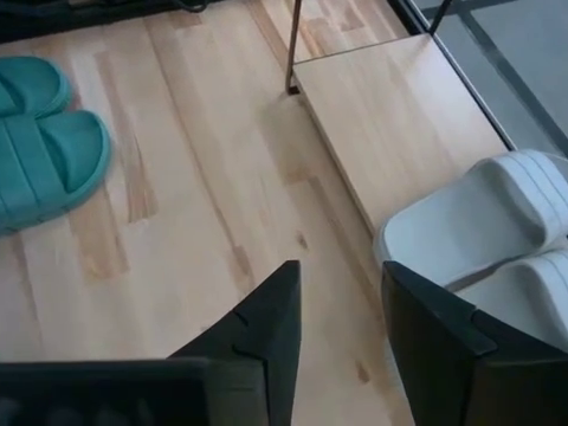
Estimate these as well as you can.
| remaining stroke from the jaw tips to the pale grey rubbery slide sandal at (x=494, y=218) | 0.256 m |
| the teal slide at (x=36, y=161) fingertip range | 0.379 m |
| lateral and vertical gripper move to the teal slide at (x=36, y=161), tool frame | left 0.275 m, then down 0.028 m |
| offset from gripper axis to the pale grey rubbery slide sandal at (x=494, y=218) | right 0.165 m, then down 0.084 m |
